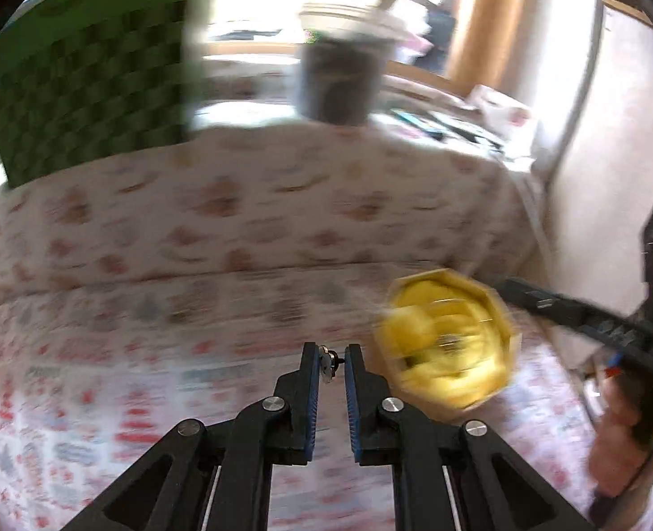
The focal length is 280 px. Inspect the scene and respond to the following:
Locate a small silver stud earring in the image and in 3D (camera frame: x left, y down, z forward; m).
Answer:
[327, 361], at (0.000, 0.045, 0.124)

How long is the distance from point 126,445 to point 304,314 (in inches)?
7.25

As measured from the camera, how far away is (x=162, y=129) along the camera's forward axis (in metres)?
0.127

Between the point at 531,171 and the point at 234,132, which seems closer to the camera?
the point at 234,132

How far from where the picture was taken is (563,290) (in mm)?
261

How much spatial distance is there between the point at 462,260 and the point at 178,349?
33.2cm

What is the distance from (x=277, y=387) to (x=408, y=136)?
21.5 centimetres

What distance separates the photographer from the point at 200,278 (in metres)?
0.241

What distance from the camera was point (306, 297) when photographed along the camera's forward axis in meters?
0.249

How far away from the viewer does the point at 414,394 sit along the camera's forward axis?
15.7 centimetres

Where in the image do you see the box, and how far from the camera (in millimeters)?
(505, 339), 196 millimeters

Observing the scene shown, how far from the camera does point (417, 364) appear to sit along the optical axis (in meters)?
0.183

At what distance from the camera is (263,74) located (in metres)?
0.222

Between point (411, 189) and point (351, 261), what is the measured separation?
0.332 ft

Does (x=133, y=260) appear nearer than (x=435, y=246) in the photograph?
Yes

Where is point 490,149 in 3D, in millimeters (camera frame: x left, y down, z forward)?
(-177, -128, 241)

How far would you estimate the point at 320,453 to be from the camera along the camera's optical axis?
151 millimetres

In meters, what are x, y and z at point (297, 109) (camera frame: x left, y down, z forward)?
(0.024, -0.128, 0.199)

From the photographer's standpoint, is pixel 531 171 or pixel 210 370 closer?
pixel 210 370
